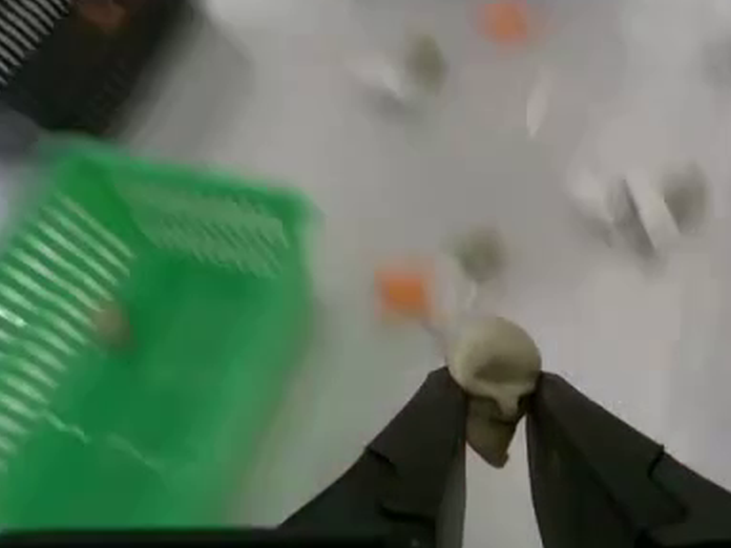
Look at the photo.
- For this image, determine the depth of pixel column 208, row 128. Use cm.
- 33.1cm.
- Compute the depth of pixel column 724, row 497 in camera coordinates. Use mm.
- 60mm.
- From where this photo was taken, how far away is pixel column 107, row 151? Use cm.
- 25.3cm.
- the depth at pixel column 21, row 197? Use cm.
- 33.1cm.
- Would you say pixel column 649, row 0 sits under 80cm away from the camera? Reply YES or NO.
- YES.
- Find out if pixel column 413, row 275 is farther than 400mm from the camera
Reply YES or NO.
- NO.
